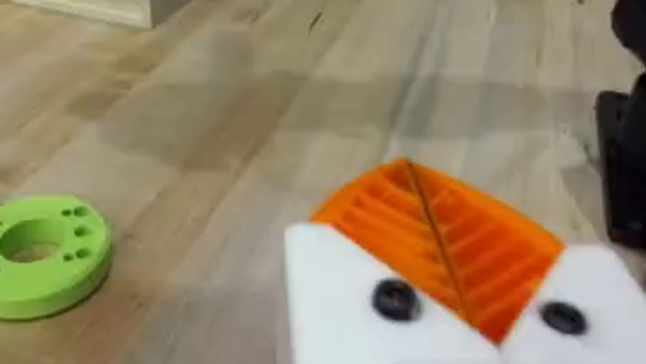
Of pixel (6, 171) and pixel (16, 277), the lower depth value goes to pixel (16, 277).
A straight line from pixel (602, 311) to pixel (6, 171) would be 426 millimetres long.
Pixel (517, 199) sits 469 millimetres from the camera.
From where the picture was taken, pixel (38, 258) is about 376 millimetres away.
